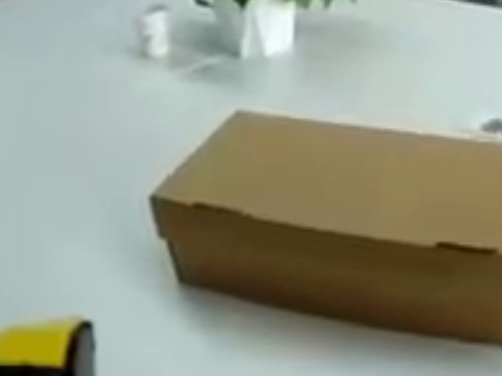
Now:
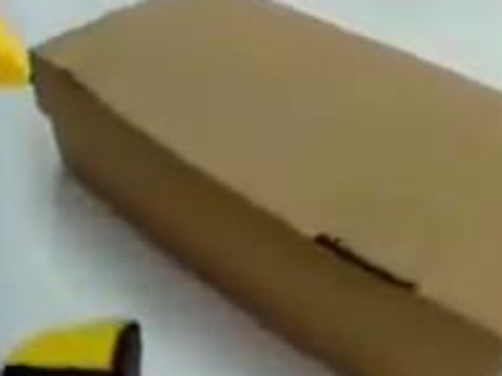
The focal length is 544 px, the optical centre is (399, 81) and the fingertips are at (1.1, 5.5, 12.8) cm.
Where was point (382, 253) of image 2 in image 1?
[468, 242]
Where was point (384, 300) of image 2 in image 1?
[476, 267]
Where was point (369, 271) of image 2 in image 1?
[465, 251]
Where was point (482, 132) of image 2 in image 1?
[482, 166]
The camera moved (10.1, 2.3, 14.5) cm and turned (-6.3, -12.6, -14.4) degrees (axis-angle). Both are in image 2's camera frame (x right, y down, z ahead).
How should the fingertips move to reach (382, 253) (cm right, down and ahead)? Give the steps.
Same point in image 1: (468, 242)
Lens distortion: small
Corrected for the turn = (468, 242) rotated by (6.3, 12.6, 14.4) degrees = (554, 212)
Disparity in x = 554 - 382 = 172 px
Pixels from centre = 554 - 399 = 155 px
Depth = (focal length * move right - pixels from centre * move ahead) / disparity = (544 * 10.1 - 155 * 14.5) / 172 = (5494.4 - 2247.5) / 172 = 3246.9 / 172 = 18.9 cm
Right of the camera ~ -0.6 cm
Down from the camera ~ 6.2 cm
From the fingertips = (right, down, depth) - fingertips = (-0.6, 6.2, 18.9) - (1.1, 5.5, 12.8) = (-1.7, 0.7, 6.1) cm
If I closed now, would that point be between the fingertips? no
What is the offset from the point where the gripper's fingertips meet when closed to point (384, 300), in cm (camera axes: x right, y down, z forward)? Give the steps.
Same point in image 1: (476, 267)
Lens distortion: significant, but it mostly cancels in the depth
Corrected for the turn = (476, 267) rotated by (6.3, 12.6, 14.4) degrees = (555, 238)
Disparity in x = 555 - 384 = 171 px
Pixels from centre = 555 - 399 = 156 px
Depth = (focal length * move right - pixels from centre * move ahead) / disparity = (544 * 10.1 - 156 * 14.5) / 171 = (5494.4 - 2262) / 171 = 3232.4 / 171 = 18.9 cm
Right of the camera ~ -0.5 cm
Down from the camera ~ 8.1 cm
From the fingertips = (right, down, depth) - fingertips = (-0.5, 8.1, 18.9) - (1.1, 5.5, 12.8) = (-1.6, 2.6, 6.1) cm
If I closed now, would that point be between the fingertips? no
